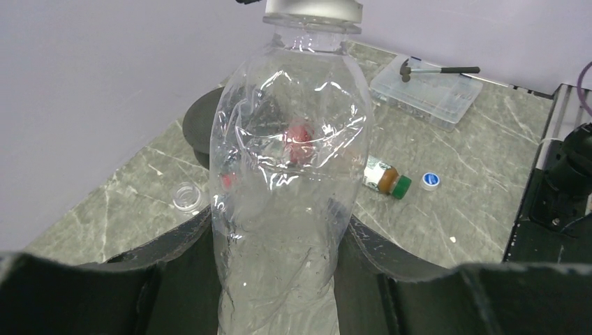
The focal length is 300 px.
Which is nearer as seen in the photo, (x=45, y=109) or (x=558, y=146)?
(x=45, y=109)

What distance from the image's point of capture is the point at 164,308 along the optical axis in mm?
63

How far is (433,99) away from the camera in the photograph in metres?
0.64

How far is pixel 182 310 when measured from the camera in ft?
0.24

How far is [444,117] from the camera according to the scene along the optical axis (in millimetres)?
615

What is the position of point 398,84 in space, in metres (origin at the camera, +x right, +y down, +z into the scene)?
(0.230, -0.189, 0.671)

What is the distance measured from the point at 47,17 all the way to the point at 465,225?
736 millimetres

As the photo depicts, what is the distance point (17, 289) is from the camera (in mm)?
33

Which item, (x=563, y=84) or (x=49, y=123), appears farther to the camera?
(x=563, y=84)

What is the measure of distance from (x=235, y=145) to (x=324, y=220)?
0.04 m

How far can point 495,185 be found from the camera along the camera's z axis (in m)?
0.54

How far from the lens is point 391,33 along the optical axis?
814 mm

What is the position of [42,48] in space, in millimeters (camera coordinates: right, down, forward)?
(-390, -187, 461)

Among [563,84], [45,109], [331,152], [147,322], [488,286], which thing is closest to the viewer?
[488,286]

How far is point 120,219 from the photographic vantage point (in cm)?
56.6

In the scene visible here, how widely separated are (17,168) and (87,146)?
0.360ft

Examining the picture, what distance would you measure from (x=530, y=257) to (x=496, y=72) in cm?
47.9

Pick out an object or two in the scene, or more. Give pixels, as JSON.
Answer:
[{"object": "clear lidded box", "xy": [428, 93]}, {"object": "plain clear bottle", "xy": [290, 175]}]
